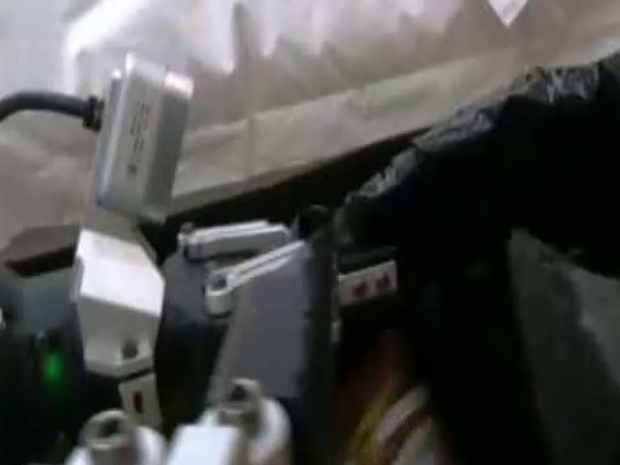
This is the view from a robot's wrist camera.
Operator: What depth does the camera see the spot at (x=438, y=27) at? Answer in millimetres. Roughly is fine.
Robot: 543mm
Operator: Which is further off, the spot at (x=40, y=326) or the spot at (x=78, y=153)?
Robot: the spot at (x=78, y=153)
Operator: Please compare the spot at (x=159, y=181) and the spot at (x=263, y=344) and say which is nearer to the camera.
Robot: the spot at (x=263, y=344)
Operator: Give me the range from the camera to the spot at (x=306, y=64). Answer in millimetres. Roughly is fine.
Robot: 519mm
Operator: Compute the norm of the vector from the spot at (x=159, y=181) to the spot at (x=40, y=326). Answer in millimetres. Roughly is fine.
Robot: 57mm
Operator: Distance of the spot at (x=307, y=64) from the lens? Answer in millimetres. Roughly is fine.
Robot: 519mm
